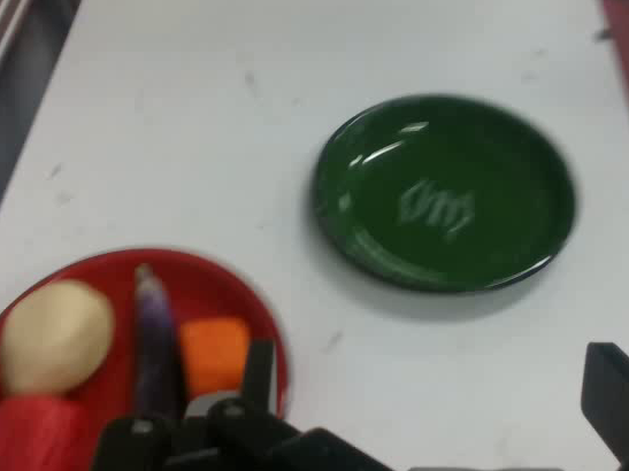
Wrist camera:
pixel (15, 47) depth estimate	31.6 inches
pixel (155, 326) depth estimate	20.4 inches
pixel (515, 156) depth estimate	24.7 inches
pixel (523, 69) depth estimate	28.0 inches
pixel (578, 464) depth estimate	19.0 inches
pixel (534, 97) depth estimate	27.1 inches
